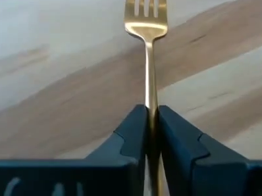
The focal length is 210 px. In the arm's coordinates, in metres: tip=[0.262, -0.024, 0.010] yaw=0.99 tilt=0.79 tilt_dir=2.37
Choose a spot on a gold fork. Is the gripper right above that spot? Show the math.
Gold fork: at (147, 22)
Spot straight below the gripper: (149, 121)
Error right in the picture ≈ -0.003 m
Error up in the picture ≈ 0.058 m
Picture right, in the arm's axes = (cos(yaw), sin(yaw)) = (cos(0.99), sin(0.99)) = (0.549, 0.836)
Picture up, in the arm's axes = (-sin(yaw), cos(yaw)) = (-0.836, 0.549)
Move = error right · picture right + error up · picture up = -0.003 · (0.549, 0.836) + 0.058 · (-0.836, 0.549) = (-0.050, 0.029) m
Goal = tip + move = (0.262, -0.024) + (-0.050, 0.029) = (0.212, 0.005) m
Length of the move = √((-0.050)² + 0.029²) = 0.058 m
Lined up (within 0.02 m)? 0.058 ≥ 0.02, so no
